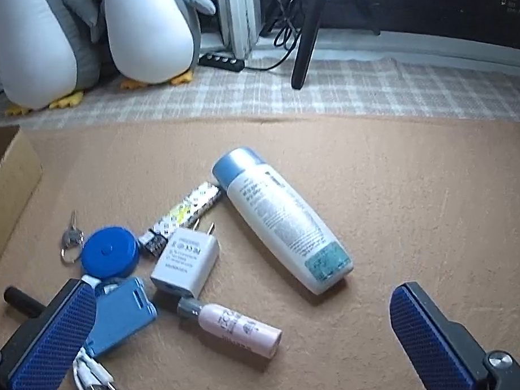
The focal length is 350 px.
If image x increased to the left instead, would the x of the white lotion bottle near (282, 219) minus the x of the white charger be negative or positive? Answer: Negative
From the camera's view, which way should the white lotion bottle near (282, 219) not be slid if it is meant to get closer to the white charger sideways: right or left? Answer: Right
